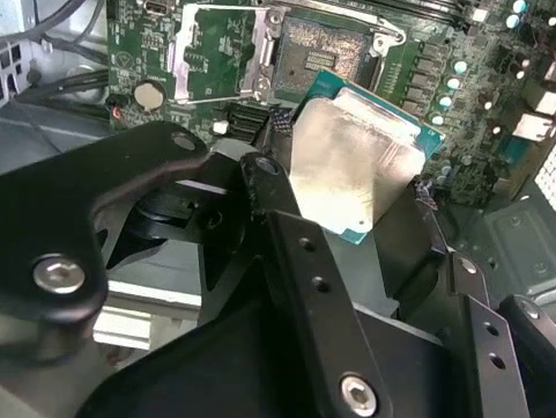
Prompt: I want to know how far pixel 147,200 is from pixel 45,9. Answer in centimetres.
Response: 28.7 cm

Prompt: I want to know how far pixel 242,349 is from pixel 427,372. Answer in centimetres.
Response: 3.4 cm

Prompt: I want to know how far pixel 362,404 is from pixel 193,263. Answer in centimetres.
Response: 21.3 cm

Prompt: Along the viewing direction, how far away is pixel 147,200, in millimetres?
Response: 102 mm

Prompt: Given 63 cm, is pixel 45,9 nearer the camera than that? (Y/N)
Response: Y

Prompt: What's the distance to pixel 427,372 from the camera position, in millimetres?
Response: 80 mm

